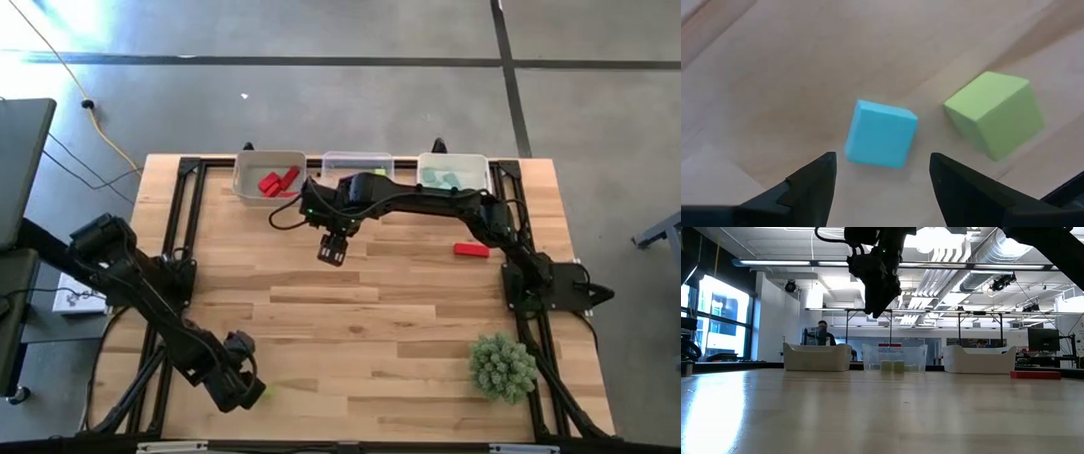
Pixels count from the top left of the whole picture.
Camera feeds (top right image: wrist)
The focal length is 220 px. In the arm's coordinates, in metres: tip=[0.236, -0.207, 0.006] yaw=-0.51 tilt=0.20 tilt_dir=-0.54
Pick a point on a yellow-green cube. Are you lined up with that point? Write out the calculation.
Yellow-green cube: pixel (995, 113)
Spot straight below the gripper: (884, 158)
Error right in the image: about 0.044 m
Error up in the image: about 0.028 m
Image right, in the arm's axes = (cos(yaw), sin(yaw)) = (cos(-0.51), sin(-0.51)) = (0.873, -0.488)
Image up, in the arm's axes = (-sin(yaw), cos(yaw)) = (0.488, 0.873)
Move = error right * image right + error up * image up = 0.044 * (0.873, -0.488) + 0.028 * (0.488, 0.873) = (0.052, 0.003) m
New position = tip + move = (0.236, -0.207) + (0.052, 0.003) = (0.288, -0.204) m
Distance to move = sqrt(0.052^2 + 0.003^2) = 0.052 m
Lined up (within 0.02 m)? 0.052 >= 0.02, so no
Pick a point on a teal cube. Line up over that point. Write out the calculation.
Teal cube: pixel (881, 133)
Spot straight below the gripper: (884, 158)
Error right in the image: about -0.002 m
Error up in the image: about 0.014 m
Image right, in the arm's axes = (cos(yaw), sin(yaw)) = (cos(-0.51), sin(-0.51)) = (0.873, -0.488)
Image up, in the arm's axes = (-sin(yaw), cos(yaw)) = (0.488, 0.873)
Move = error right * image right + error up * image up = -0.002 * (0.873, -0.488) + 0.014 * (0.488, 0.873) = (0.005, 0.013) m
New position = tip + move = (0.236, -0.207) + (0.005, 0.013) = (0.241, -0.194) m
Distance to move = sqrt(0.005^2 + 0.013^2) = 0.014 m
Lined up before the move (within 0.02 m)? 0.014 < 0.02, so yes
